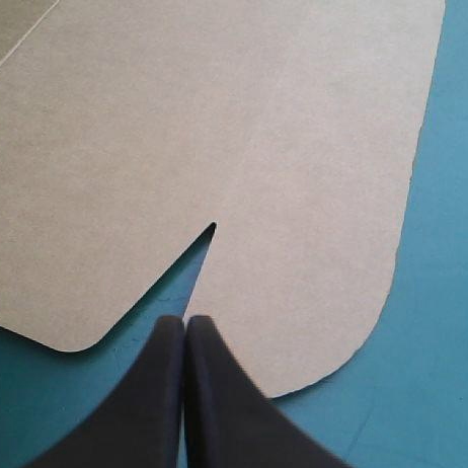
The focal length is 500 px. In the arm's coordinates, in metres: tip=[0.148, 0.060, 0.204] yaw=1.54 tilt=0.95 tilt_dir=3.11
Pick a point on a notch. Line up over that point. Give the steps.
Notch: pixel (210, 231)
Spot straight below the gripper: (175, 445)
Offset right in the image ~ 0.017 m
Offset up in the image ~ 0.111 m
Image right, in the arm's axes = (cos(yaw), sin(yaw)) = (cos(1.54), sin(1.54)) = (0.031, 1.000)
Image up, in the arm's axes = (-sin(yaw), cos(yaw)) = (-1.000, 0.031)
Move = offset right * image right + offset up * image up = 0.017 * (0.031, 1.000) + 0.111 * (-1.000, 0.031) = (-0.110, 0.020) m
Goal = tip + move = (0.148, 0.060) + (-0.110, 0.020) = (0.038, 0.080) m
Length of the move = sqrt((-0.110)**2 + 0.020**2) = 0.112 m
Lined up before moving (within 0.02 m)? 0.112 >= 0.02, so no
